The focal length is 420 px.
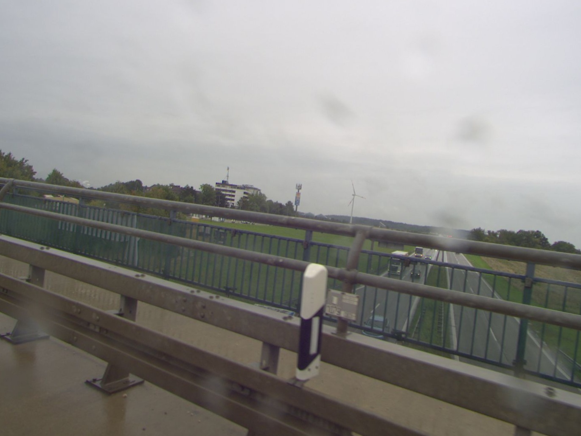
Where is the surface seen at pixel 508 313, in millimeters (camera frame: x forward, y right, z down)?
(4037, 2115, 888)

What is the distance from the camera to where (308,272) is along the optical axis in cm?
523

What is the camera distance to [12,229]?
9123mm

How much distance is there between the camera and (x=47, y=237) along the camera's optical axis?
835 centimetres

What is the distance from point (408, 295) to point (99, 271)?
527 cm

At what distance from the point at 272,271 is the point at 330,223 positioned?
314 centimetres

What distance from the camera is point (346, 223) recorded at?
240cm

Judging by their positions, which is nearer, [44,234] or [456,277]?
[456,277]

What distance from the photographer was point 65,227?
8112 millimetres

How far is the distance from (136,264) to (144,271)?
25cm

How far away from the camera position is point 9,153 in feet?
215

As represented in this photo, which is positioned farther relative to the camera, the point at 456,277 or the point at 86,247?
the point at 86,247

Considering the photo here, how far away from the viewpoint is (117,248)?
7.14 meters

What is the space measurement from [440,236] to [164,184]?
68.3 m

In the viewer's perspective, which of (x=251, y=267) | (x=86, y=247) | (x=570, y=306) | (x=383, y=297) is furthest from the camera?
(x=570, y=306)

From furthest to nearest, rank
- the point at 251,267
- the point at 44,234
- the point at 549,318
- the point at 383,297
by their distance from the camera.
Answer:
the point at 44,234, the point at 251,267, the point at 383,297, the point at 549,318

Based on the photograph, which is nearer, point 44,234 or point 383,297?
point 383,297

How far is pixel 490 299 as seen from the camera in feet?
13.5

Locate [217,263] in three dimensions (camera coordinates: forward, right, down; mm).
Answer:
(5982, -1036, 623)

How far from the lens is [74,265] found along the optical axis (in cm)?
769

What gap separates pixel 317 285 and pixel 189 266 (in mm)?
2183

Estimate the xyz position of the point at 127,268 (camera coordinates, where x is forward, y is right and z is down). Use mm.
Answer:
(7082, -2750, 815)

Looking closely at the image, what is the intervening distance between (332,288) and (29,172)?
7328 cm
